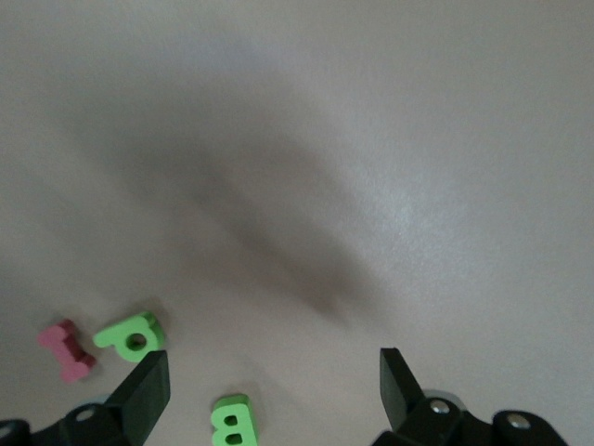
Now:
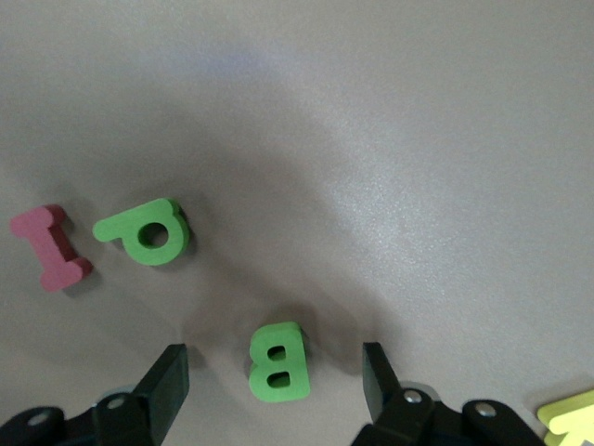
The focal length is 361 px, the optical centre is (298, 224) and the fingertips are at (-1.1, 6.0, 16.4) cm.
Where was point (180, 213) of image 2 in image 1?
[156, 323]
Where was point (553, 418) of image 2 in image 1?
out of view
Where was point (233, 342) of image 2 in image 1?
[198, 411]
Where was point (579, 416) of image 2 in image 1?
out of view
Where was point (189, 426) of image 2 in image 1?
out of view
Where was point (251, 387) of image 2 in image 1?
[214, 444]
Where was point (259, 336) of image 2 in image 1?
[217, 407]
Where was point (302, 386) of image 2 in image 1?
[251, 442]
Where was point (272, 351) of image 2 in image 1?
[227, 419]
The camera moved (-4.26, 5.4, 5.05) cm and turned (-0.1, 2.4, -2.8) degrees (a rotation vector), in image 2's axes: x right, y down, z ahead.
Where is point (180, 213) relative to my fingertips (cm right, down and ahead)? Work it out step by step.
Match in image 1: (156, 323)
Lens distortion: small
Corrected for the turn = (156, 323) rotated by (0.1, -2.4, 2.8) degrees = (134, 317)
Disparity in y = 317 − 213 = 104 px
Pixels from centre = 317 − 224 = 93 px
Depth = (focal length × move down − pixels from centre × move ahead) / disparity = (361 × 5.4 − 93 × 5.05) / 104 = (1949.4 − 469.65) / 104 = 1479.75 / 104 = 14.2 cm
Right of the camera = (x − centre x) × depth / focal length = (180 − 298) × 14.2 / 361 = -4.6 cm
Down from the camera = (y − centre y) × depth / focal length = (213 − 224) × 14.2 / 361 = -0.4 cm
Offset = (right, down, depth) − fingertips = (-4.6, -0.4, 14.2) − (-1.1, 6.0, 16.4) = (-3.5, -6.4, -2.2) cm
Would the fingertips close on that exact spot? no
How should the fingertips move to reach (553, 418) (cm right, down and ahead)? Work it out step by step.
Match in image 1: out of view, so can't triangulate
Depth by eye ≈ 15.5 cm
Right of the camera ≈ 11.1 cm
Down from the camera ≈ 8.4 cm
Offset = (right, down, depth) − fingertips = (11.1, 8.4, 15.5) − (-1.1, 6.0, 16.4) = (12.2, 2.4, -0.9) cm
Would the fingertips close on that exact spot? no
